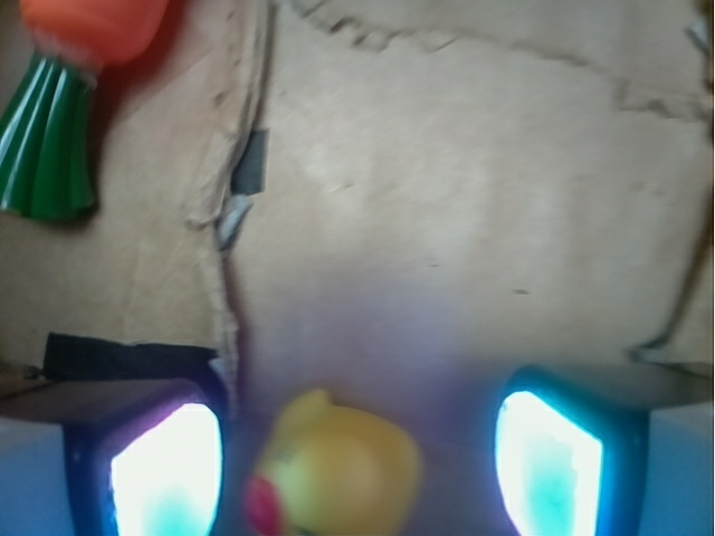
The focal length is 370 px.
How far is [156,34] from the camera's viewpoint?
0.078 metres

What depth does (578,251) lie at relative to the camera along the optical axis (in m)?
0.077

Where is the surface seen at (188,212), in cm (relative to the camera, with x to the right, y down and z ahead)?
(-3.2, -1.3, 7.8)

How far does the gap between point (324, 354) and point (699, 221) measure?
3.50 inches

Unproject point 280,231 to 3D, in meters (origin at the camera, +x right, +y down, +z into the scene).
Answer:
(-0.013, -0.009, 0.081)

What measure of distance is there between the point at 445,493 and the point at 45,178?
0.109 metres

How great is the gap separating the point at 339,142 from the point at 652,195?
0.227 ft

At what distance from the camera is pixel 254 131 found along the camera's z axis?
7.9 cm

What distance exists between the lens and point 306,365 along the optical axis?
0.082 m

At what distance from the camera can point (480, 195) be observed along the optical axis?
0.078 metres

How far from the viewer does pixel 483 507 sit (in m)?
0.081

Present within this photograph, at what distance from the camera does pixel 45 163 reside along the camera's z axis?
7.0cm

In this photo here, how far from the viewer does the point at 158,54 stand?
0.255ft

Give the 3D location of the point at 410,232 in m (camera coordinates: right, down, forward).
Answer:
(0.015, -0.009, 0.079)

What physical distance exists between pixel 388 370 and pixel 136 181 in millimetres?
69

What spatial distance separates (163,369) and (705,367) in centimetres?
12.3

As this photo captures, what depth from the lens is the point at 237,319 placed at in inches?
3.24

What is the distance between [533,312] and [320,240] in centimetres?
4.9
